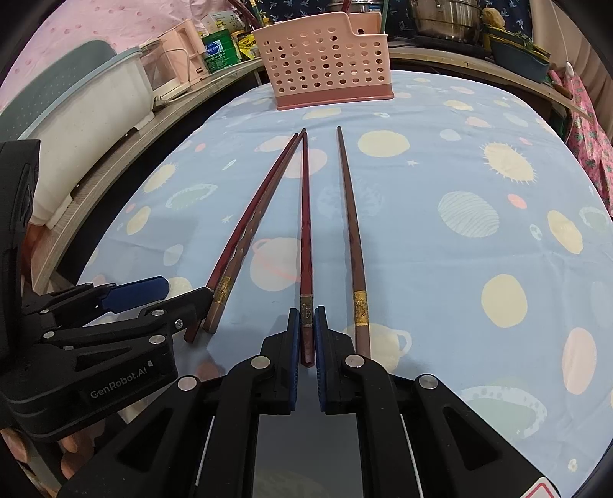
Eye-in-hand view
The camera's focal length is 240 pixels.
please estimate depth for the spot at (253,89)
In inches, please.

Approx. 19.2 inches

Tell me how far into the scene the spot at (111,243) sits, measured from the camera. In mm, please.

Approx. 241 millimeters

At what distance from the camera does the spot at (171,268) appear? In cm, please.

Approx. 18.1 centimeters

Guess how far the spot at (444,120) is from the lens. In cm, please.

Approx. 21.7 centimeters

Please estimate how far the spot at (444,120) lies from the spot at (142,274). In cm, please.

Approx. 37.3 centimeters

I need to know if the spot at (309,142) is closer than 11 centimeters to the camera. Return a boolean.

False

